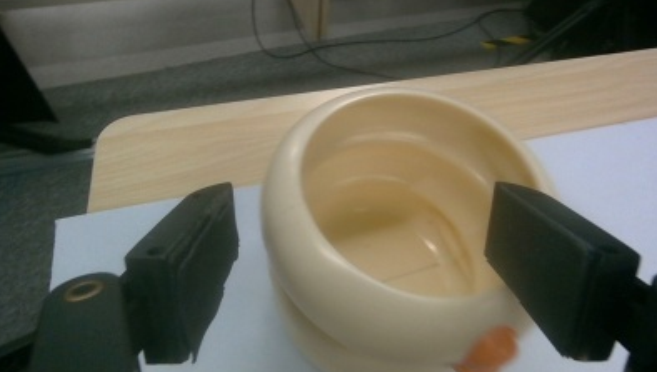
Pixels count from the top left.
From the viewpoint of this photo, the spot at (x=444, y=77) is 33.6 cm away.
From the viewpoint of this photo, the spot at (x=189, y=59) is 135.1 cm away.
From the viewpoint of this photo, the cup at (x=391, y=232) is 19.0 cm away.
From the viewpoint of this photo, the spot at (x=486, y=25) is 162.1 cm away.
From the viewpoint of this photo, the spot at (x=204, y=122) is 29.0 cm away.
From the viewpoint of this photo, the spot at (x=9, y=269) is 90.8 cm away.
